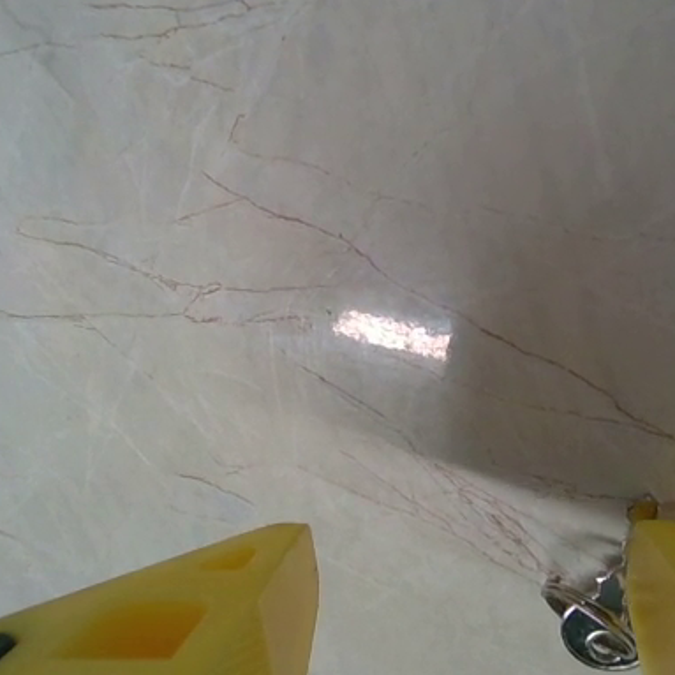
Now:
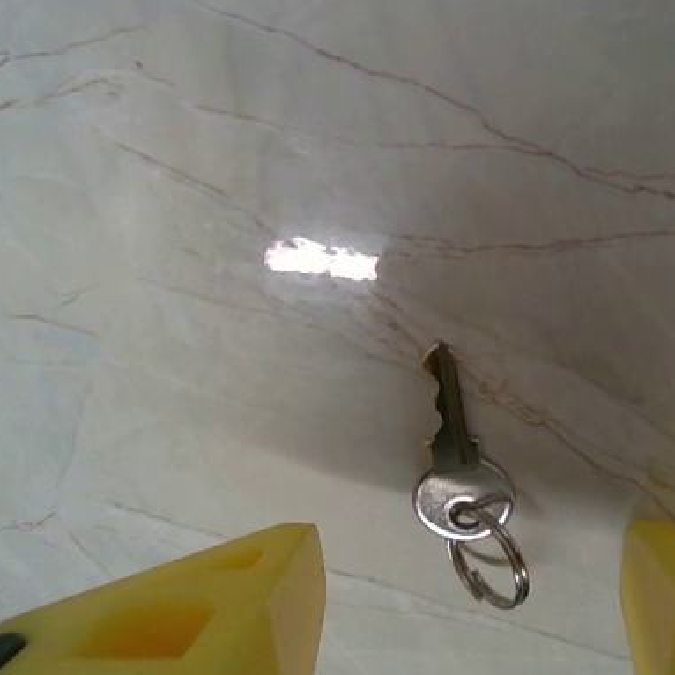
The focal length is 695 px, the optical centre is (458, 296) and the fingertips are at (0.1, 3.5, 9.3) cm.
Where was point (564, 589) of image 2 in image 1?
out of view
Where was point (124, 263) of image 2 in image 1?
[287, 453]
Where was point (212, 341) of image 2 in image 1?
[353, 525]
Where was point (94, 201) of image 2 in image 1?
[272, 403]
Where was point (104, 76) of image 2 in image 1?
[298, 315]
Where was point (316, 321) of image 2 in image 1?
[449, 526]
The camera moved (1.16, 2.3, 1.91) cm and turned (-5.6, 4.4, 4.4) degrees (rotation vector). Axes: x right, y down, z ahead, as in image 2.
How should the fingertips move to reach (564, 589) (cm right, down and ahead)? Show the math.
Match in image 1: out of view, so can't triangulate
Depth by eye ≈ 10.2 cm
Right of the camera = (x - centre x) · depth / focal length = (564 - 458) · 10.2 / 695 = 1.6 cm
Down from the camera = (y - centre y) · depth / focal length = (589 - 296) · 10.2 / 695 = 4.3 cm
From the fingertips = (right, down, depth) - fingertips = (1.6, 4.3, 10.2) - (0.1, 3.5, 9.3) = (1.5, 0.8, 0.9) cm
Between the fingers? maybe
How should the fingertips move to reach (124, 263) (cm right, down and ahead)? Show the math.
Match in image 1: (287, 453)
Lens distortion: small
Corrected for the turn = (287, 453) rotated by (5.6, -4.4, -4.4) degrees = (243, 400)
Shift in y = 400 - 263 = 137 px
Pixels from centre = 400 - 296 = 104 px
Depth = (focal length · move down - pixels from centre · move ahead) / shift = (695 · 2.3 - 104 · 1.91) / 137 = (1598.5 - 198.64) / 137 = 1399.86 / 137 = 10.2 cm
Right of the camera = (x - centre x) · depth / focal length = (124 - 458) · 10.2 / 695 = -4.9 cm
Down from the camera = (y - centre y) · depth / focal length = (263 - 296) · 10.2 / 695 = -0.5 cm
From the fingertips = (right, down, depth) - fingertips = (-4.9, -0.5, 10.2) - (0.1, 3.5, 9.3) = (-5.0, -4.0, 0.9) cm
Between the fingers? no
